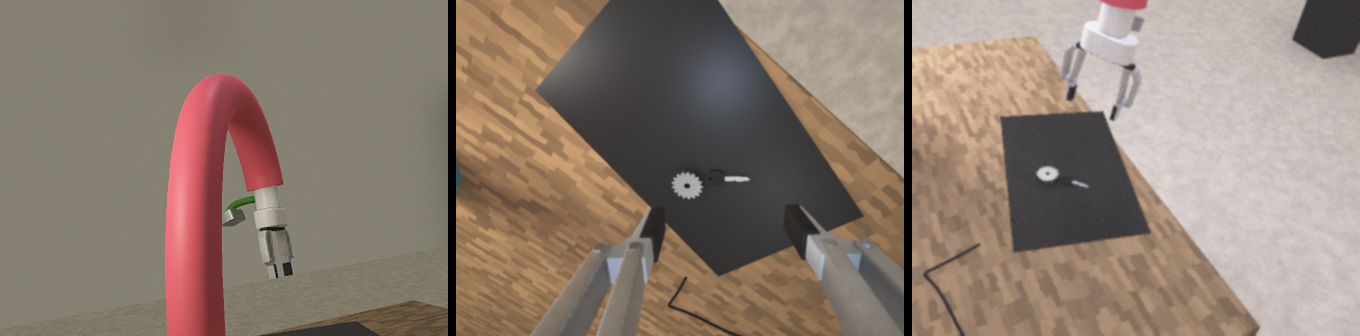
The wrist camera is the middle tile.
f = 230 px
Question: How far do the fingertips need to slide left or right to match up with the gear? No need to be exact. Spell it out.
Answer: Three centimetres to the left

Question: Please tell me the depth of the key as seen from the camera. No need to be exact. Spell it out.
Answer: Twenty-six centimetres

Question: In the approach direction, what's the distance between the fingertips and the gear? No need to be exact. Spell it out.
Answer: Thirteen centimetres

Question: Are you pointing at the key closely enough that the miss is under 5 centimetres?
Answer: Yes

